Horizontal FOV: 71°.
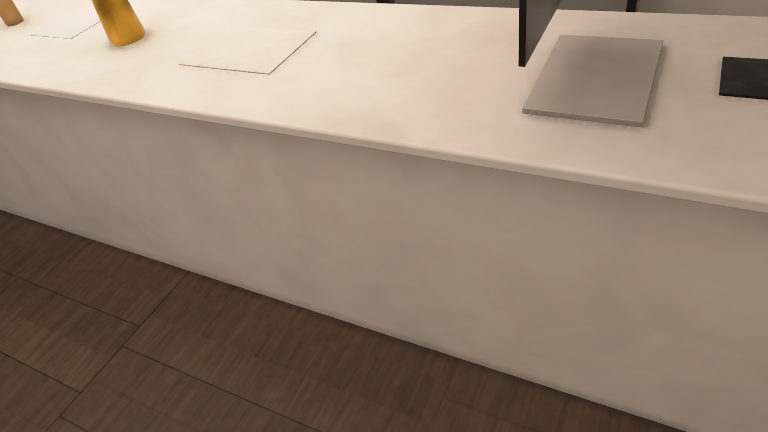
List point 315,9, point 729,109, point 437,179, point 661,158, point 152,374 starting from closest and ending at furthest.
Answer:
point 661,158 → point 729,109 → point 437,179 → point 315,9 → point 152,374

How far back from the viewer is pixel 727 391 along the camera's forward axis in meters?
1.403

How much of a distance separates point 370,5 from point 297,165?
25.45 inches

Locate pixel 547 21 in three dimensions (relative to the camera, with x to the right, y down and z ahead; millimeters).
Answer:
(381, -453, 1251)

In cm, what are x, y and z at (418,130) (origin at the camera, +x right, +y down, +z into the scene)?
(7.9, -19.6, 123.0)

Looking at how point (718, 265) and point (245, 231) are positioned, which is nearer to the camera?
point (718, 265)

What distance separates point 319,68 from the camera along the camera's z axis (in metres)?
1.531

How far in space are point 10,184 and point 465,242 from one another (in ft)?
8.030

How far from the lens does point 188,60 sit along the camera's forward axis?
5.588 feet

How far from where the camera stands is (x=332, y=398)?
6.117ft

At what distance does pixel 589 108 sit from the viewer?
116.2 centimetres

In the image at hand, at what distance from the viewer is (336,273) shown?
6.158ft

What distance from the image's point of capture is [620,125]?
112.6cm

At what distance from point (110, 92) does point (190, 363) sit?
104.1 centimetres

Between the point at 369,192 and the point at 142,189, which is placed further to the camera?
the point at 142,189

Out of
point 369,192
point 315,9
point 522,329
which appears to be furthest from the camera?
point 315,9

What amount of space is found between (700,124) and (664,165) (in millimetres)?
158

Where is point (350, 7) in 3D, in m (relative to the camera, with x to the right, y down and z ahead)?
(-0.113, -0.706, 1.820)

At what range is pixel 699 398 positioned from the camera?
1.472 meters

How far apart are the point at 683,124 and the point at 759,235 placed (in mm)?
262

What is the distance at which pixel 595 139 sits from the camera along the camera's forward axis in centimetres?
110.6

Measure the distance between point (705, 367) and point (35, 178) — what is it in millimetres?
2751
